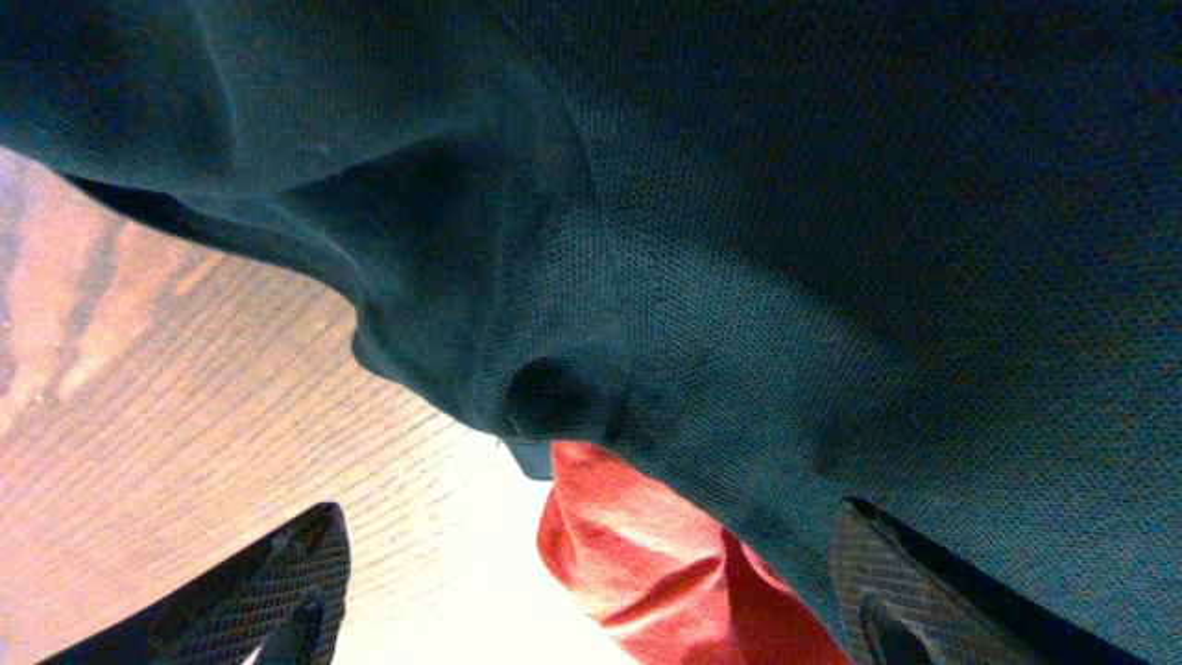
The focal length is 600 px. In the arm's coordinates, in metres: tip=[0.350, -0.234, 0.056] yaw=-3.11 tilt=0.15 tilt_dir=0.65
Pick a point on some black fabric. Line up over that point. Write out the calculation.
Black fabric: at (758, 241)
Spot straight below the gripper: (600, 453)
Gap right in the picture ≈ 0.023 m
Gap up in the picture ≈ 0.043 m
Picture right, in the arm's axes = (cos(yaw), sin(yaw)) = (cos(-3.11), sin(-3.11)) = (-1.000, -0.032)
Picture up, in the arm's axes = (-sin(yaw), cos(yaw)) = (0.032, -1.000)
Move = gap right × picture right + gap up × picture up = 0.023 × (-1.000, -0.032) + 0.043 × (0.032, -1.000) = (-0.022, -0.044) m
New position = tip + move = (0.350, -0.234) + (-0.022, -0.044) = (0.328, -0.278) m
Distance to move = √((-0.022)² + (-0.044)²) = 0.049 m
Lined up already (within 0.02 m)? 0.049 ≥ 0.02, so no
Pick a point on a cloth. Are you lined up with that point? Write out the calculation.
Cloth: at (684, 593)
Spot straight below the gripper: (600, 453)
Gap right in the picture ≈ 0.019 m
Gap up in the picture ≈ -0.036 m
Picture right, in the arm's axes = (cos(yaw), sin(yaw)) = (cos(-3.11), sin(-3.11)) = (-1.000, -0.032)
Picture up, in the arm's axes = (-sin(yaw), cos(yaw)) = (0.032, -1.000)
Move = gap right × picture right + gap up × picture up = 0.019 × (-1.000, -0.032) + (-0.036) × (0.032, -1.000) = (-0.020, 0.035) m
New position = tip + move = (0.350, -0.234) + (-0.020, 0.035) = (0.330, -0.199) m
Distance to move = √((-0.020)² + 0.035²) = 0.040 m
Lined up (within 0.02 m)? 0.040 ≥ 0.02, so no
